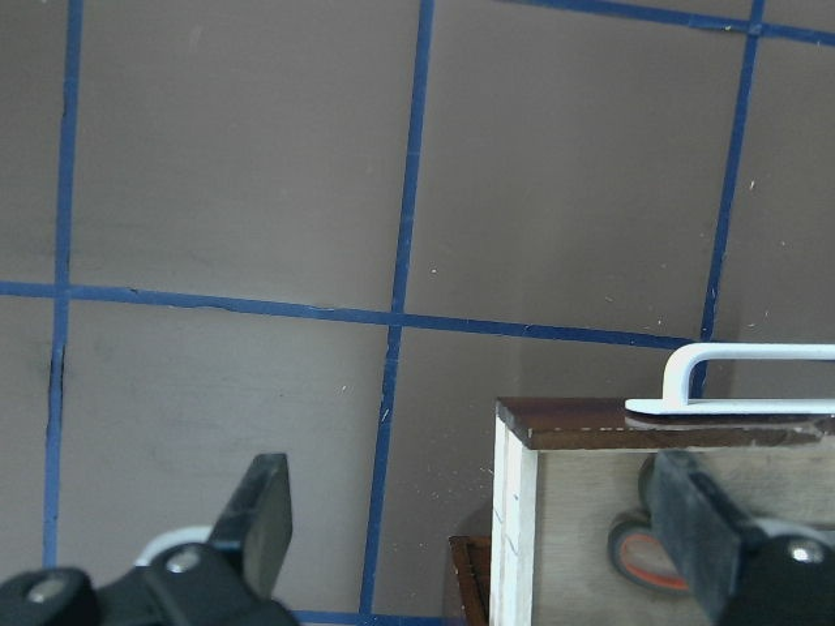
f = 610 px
The Euclidean distance from the gripper fingertips to the white handle at (673,401) is 7.3 inches.
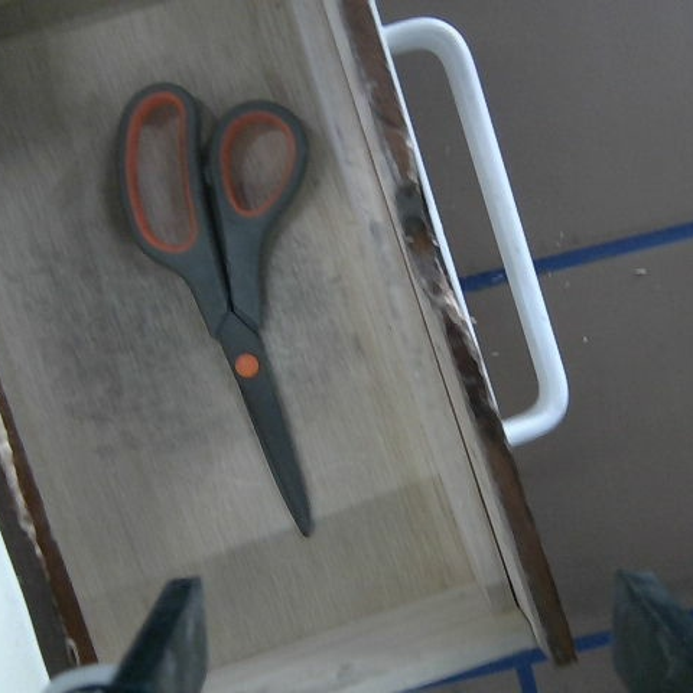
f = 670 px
The Euclidean distance from the gripper fingertips to the white handle at (429,35) is 7.6 inches.
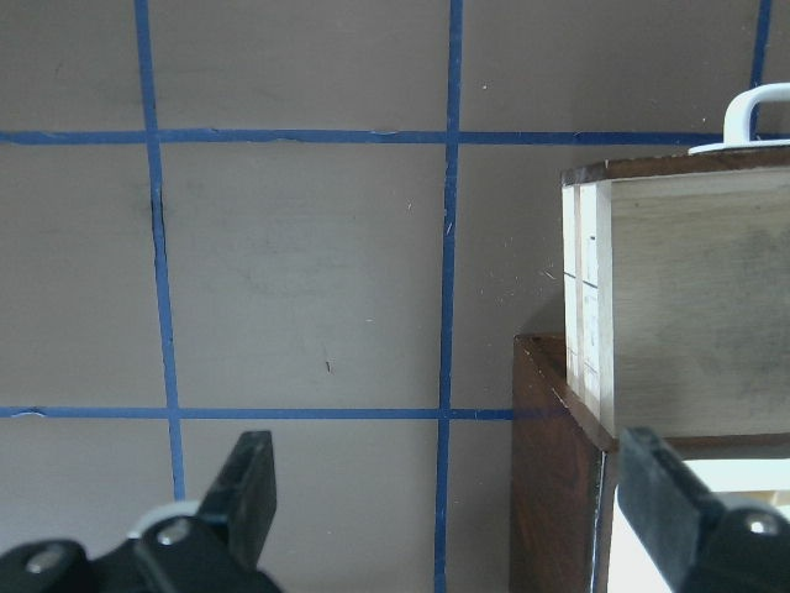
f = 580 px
The Euclidean distance from the gripper fingertips to the white handle at (769,93) is 11.0 inches.
